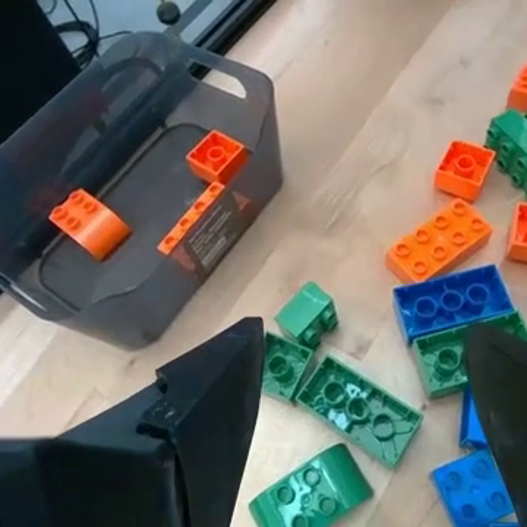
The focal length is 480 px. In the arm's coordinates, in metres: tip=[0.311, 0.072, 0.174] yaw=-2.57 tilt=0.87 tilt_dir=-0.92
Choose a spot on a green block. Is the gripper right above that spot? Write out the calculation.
Green block: pixel (308, 319)
Going straight down, the gripper lands at: (372, 463)
Gap right in the image ≈ -0.034 m
Gap up in the image ≈ 0.077 m
Image right, in the arm's axes = (cos(yaw), sin(yaw)) = (cos(-2.57), sin(-2.57)) = (-0.841, -0.541)
Image up, in the arm's axes = (-sin(yaw), cos(yaw)) = (0.541, -0.841)
Move = gap right * image right + gap up * image up = -0.034 * (-0.841, -0.541) + 0.077 * (0.541, -0.841) = (0.070, -0.046) m
Goal = tip + move = (0.311, 0.072) + (0.070, -0.046) = (0.381, 0.026) m
Length of the move = sqrt(0.070^2 + (-0.046)^2) = 0.084 m
Lined up (within 0.02 m)? 0.084 >= 0.02, so no
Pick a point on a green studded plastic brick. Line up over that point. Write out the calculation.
Green studded plastic brick: pixel (366, 415)
Going straight down, the gripper lands at: (372, 463)
Gap right in the image ≈ -0.001 m
Gap up in the image ≈ 0.024 m
Image right, in the arm's axes = (cos(yaw), sin(yaw)) = (cos(-2.57), sin(-2.57)) = (-0.841, -0.541)
Image up, in the arm's axes = (-sin(yaw), cos(yaw)) = (0.541, -0.841)
Move = gap right * image right + gap up * image up = -0.001 * (-0.841, -0.541) + 0.024 * (0.541, -0.841) = (0.014, -0.020) m
Goal = tip + move = (0.311, 0.072) + (0.014, -0.020) = (0.325, 0.052) m
Length of the move = sqrt(0.014^2 + (-0.020)^2) = 0.024 m
Already lined up (within 0.02 m)? 0.024 >= 0.02, so no
